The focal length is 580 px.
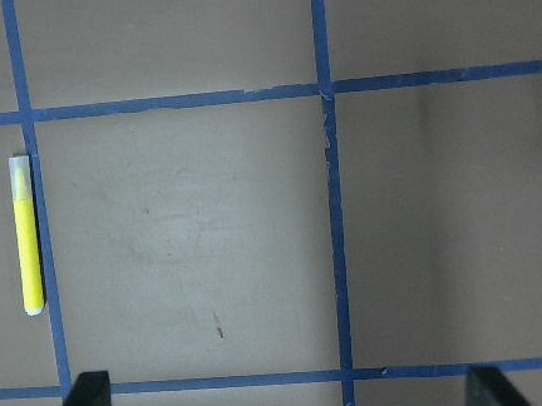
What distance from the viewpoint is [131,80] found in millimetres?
451

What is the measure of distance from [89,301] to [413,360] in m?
0.274

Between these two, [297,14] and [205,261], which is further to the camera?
[205,261]

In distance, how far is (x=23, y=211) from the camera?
464 millimetres

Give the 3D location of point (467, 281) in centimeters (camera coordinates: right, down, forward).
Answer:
(15.7, 6.3, 48.2)

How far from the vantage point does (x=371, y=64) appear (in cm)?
44.7

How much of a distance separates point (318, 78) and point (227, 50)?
0.073m

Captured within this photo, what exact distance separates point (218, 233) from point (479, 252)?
0.209 metres

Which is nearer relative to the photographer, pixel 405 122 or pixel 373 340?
pixel 405 122

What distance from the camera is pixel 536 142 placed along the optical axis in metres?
0.457

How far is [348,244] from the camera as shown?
0.476 m

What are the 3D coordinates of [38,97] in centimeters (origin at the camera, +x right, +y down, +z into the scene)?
(-18.6, -8.5, 45.4)

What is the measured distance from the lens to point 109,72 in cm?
44.9

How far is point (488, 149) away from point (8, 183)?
1.265 ft

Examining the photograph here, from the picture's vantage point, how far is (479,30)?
1.445 feet

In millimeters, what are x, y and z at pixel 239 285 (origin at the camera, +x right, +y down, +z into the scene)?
(-27, 68, 485)

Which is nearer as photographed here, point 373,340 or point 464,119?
point 464,119

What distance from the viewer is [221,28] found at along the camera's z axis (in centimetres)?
44.2

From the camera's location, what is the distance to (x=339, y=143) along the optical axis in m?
0.459

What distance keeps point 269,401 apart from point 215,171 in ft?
0.668

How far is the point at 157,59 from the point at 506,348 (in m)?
0.366
